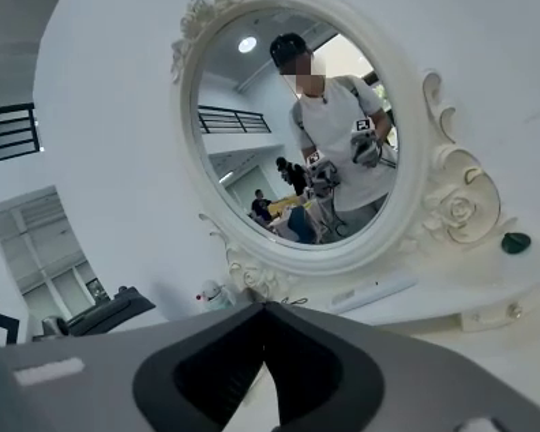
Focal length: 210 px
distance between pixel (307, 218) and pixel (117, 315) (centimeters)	72.0
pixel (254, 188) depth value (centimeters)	51.3
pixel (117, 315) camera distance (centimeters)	59.4
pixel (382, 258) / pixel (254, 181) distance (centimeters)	34.0
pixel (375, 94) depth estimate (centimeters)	31.2
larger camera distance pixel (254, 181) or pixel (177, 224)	pixel (177, 224)
